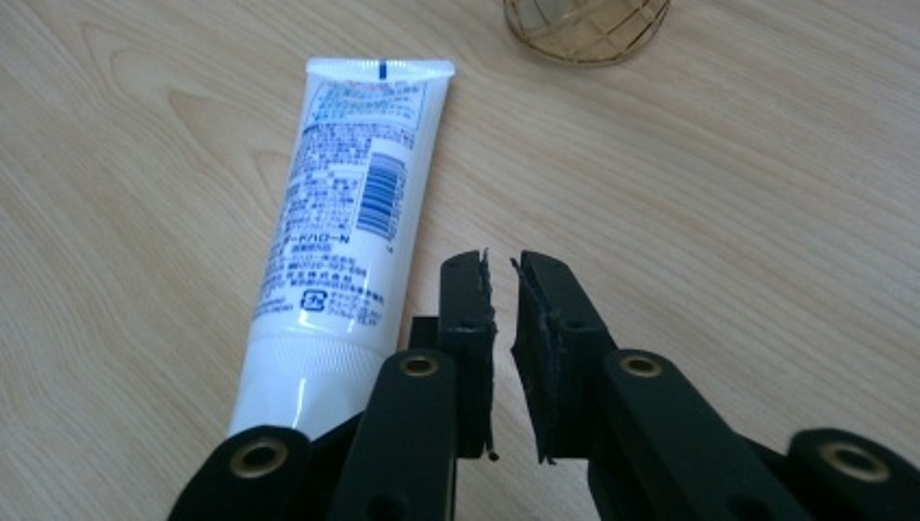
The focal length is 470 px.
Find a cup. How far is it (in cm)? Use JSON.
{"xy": [580, 31], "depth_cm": 19.0}
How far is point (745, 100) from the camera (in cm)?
19.3
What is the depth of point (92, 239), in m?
0.174
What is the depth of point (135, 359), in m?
0.154
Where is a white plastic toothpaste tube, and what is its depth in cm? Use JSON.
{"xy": [324, 333], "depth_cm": 12.1}
